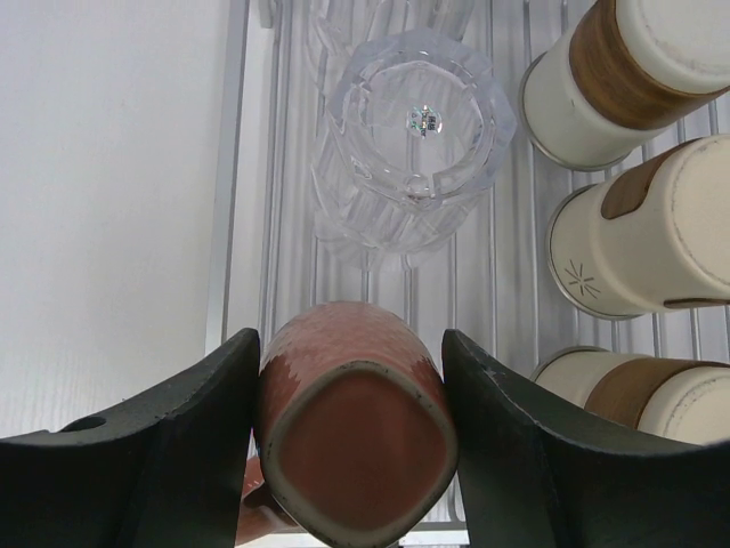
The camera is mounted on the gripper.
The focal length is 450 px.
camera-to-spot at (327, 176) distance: 6.7 inches
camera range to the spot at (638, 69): 7.0 inches
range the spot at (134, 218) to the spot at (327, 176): 6.2 inches
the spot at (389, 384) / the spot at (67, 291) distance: 9.3 inches
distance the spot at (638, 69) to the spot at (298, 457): 7.6 inches
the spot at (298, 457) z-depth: 4.1 inches
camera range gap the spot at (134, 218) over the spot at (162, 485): 7.6 inches
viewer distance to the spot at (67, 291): 10.2 inches
